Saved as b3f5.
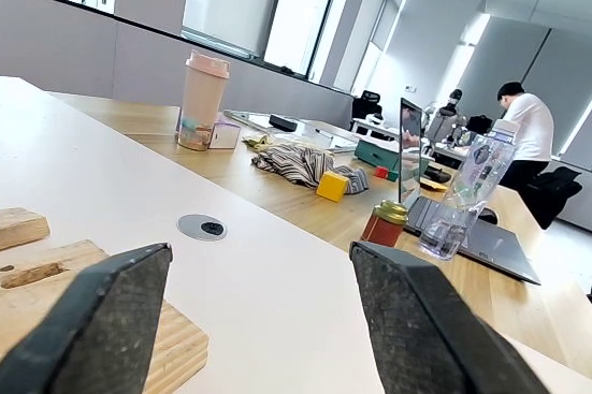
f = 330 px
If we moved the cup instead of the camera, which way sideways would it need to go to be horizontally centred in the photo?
right
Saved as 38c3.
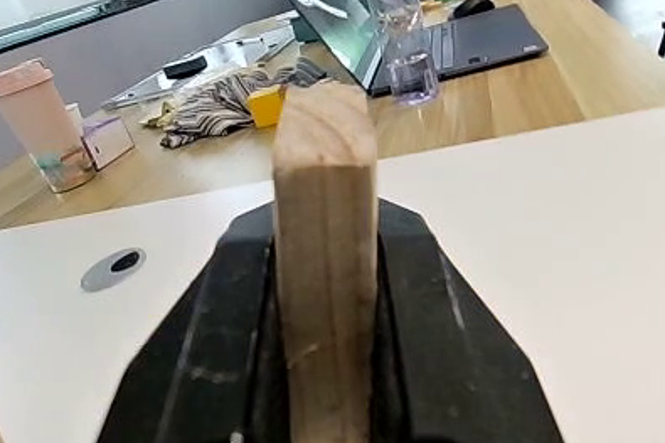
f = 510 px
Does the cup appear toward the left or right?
left
